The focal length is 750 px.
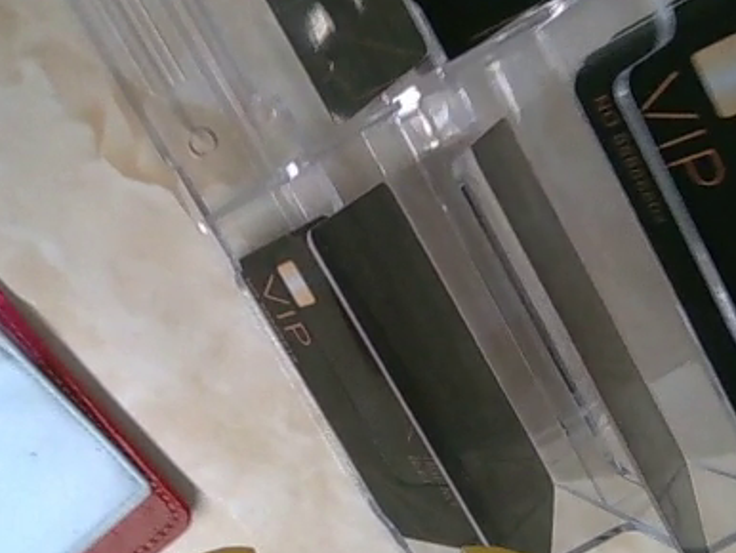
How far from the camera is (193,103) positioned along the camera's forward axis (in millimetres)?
191

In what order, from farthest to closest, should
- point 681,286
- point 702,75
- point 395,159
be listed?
point 395,159
point 681,286
point 702,75

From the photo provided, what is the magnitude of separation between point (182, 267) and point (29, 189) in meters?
0.043

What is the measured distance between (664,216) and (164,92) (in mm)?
124

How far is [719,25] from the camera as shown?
11.1cm

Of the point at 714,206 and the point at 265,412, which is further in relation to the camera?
the point at 265,412

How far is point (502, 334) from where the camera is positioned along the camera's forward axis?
7.61 inches

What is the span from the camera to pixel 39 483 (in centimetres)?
19.1

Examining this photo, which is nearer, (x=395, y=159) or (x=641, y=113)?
(x=641, y=113)

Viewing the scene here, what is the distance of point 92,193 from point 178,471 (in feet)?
0.250

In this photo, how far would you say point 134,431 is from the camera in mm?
196

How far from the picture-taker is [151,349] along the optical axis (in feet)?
0.640

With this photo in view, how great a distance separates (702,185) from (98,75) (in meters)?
0.143

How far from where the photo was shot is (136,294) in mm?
193

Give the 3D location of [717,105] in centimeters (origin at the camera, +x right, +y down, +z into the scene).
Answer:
(5.4, -2.6, 11.6)

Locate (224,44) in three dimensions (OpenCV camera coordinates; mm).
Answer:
(-36, -58, 190)

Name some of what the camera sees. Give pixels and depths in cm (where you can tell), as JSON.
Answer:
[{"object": "black cards", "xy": [393, 388]}, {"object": "tray", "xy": [126, 8], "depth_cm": 18.8}]

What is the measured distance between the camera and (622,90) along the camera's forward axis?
4.95 inches
